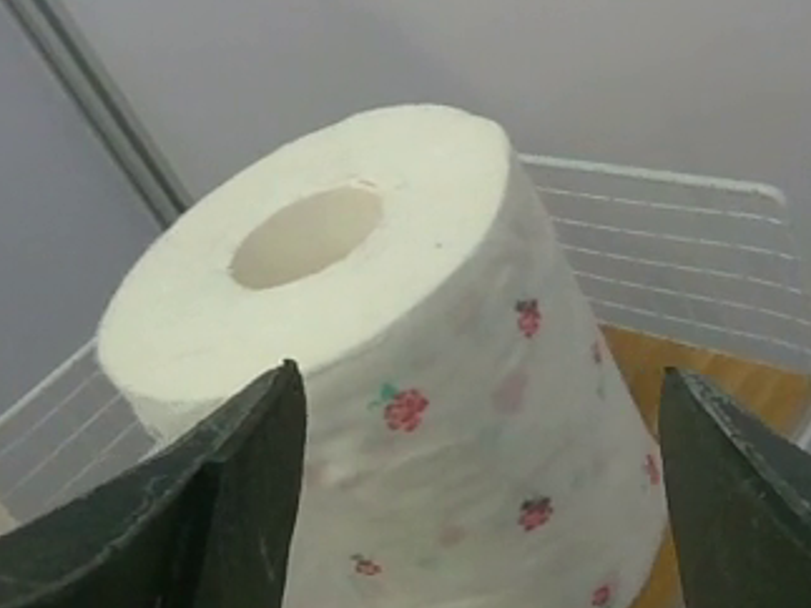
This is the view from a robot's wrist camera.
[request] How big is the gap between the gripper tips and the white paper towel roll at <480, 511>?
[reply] approximately 75 mm
